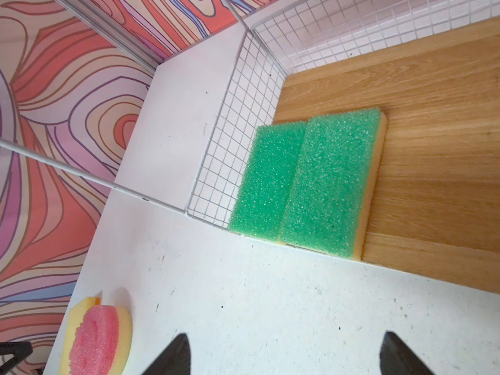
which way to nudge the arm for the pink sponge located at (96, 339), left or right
left
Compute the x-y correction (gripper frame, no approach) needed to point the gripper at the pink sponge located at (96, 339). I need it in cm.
left by 26.5 centimetres, down by 23.9 centimetres
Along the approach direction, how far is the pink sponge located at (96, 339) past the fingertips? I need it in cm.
18.0 centimetres
